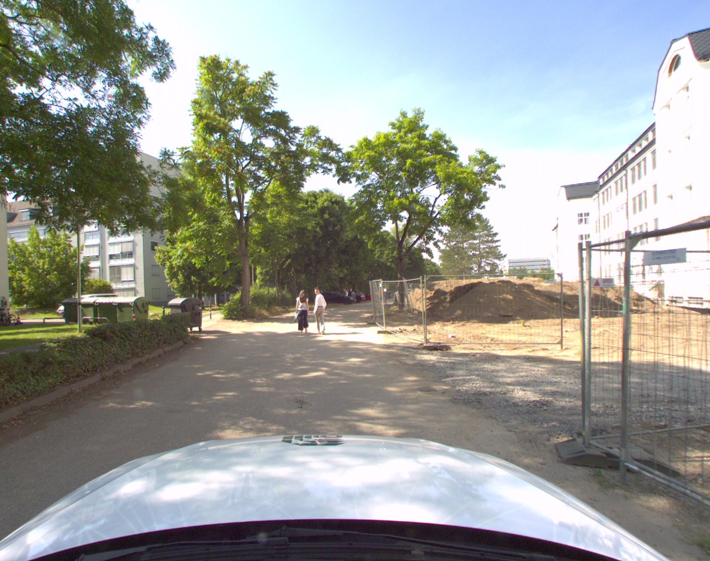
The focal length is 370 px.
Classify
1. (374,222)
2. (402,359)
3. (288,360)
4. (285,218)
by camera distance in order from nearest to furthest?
(288,360) < (402,359) < (374,222) < (285,218)

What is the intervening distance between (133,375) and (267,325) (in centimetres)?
1084

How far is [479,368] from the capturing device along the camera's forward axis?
7849 millimetres

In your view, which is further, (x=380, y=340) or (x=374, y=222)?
(x=374, y=222)

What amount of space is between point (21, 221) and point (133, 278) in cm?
2463

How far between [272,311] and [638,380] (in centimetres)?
2001

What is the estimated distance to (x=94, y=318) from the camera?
15.8 metres

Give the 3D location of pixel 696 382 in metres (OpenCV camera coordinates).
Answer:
(5.44, 1.64, 6.71)

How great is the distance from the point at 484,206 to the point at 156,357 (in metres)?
15.9

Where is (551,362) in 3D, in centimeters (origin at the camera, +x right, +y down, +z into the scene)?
(416, 177, 853)

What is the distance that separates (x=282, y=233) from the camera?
25180 millimetres

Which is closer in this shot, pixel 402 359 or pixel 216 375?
pixel 216 375

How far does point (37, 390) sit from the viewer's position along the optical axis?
4579 millimetres

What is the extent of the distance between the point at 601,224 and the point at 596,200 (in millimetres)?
5045

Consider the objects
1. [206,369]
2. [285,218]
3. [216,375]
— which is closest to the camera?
[216,375]

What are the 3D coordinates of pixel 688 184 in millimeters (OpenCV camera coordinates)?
(25148, -7155, 32262)

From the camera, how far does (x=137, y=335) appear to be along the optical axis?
7763 mm

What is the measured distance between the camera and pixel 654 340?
11.2 metres

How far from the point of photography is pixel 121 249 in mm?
45721

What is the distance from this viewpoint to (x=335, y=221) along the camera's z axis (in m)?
31.5

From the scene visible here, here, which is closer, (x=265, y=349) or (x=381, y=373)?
(x=381, y=373)

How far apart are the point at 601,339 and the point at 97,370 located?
504 inches

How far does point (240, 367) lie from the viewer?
300 inches
